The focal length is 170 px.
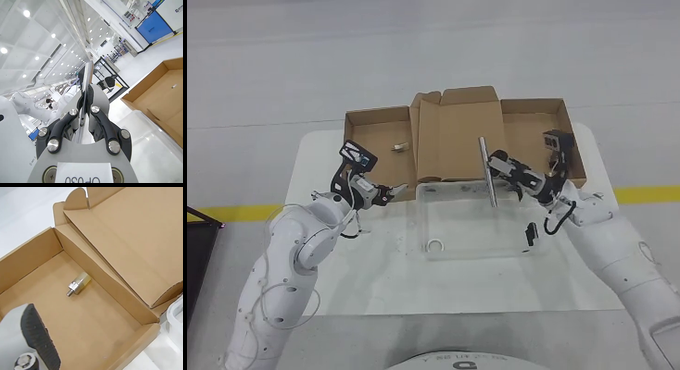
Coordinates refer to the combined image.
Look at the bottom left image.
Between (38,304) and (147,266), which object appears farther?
(38,304)

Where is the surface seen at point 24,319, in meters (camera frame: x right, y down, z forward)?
(-0.037, 0.023, 0.101)

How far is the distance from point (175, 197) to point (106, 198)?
0.16 meters

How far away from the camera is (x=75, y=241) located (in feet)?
1.24

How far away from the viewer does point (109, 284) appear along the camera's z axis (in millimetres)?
330

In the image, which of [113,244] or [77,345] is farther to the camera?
[113,244]

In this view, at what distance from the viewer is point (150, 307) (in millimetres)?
245

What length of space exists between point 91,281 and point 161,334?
0.615 ft

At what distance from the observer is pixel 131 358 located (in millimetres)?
235

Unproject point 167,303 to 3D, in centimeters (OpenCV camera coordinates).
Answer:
(11.6, 3.6, 24.9)

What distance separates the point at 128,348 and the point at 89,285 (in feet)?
0.60

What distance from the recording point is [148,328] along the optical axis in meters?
0.24

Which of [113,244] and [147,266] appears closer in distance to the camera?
[147,266]

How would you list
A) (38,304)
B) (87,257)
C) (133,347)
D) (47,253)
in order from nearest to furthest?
(133,347)
(87,257)
(38,304)
(47,253)

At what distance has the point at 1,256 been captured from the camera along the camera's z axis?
167.3 centimetres

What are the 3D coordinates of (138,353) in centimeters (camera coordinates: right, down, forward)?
(7.1, 11.4, 24.8)

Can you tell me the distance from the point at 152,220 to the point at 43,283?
278 millimetres

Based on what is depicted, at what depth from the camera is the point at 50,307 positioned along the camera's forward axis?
0.38 meters

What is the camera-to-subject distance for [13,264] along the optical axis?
1.362 ft

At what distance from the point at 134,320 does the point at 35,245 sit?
0.27 metres

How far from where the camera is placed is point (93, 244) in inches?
13.92

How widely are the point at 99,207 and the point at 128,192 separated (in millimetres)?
82

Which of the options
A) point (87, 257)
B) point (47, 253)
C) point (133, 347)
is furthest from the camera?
point (47, 253)
